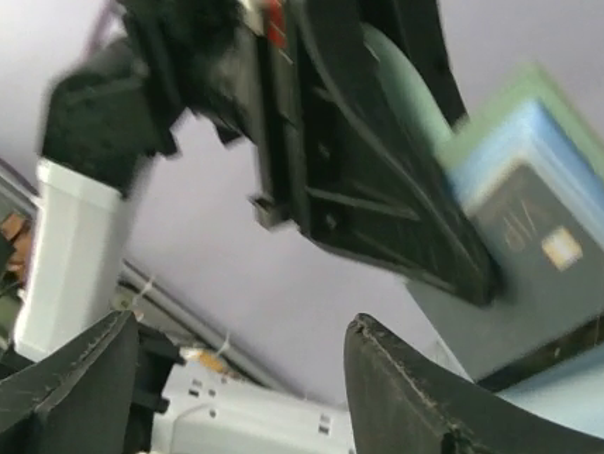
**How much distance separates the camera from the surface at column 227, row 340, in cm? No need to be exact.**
Roughly 83 cm

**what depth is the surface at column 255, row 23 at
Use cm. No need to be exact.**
Roughly 22 cm

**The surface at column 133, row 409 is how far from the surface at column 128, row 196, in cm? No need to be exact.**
Roughly 18 cm

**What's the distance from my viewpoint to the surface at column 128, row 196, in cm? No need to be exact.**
Roughly 36 cm

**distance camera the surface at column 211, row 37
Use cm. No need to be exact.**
Roughly 29 cm

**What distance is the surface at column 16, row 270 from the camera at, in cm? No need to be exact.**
Roughly 67 cm

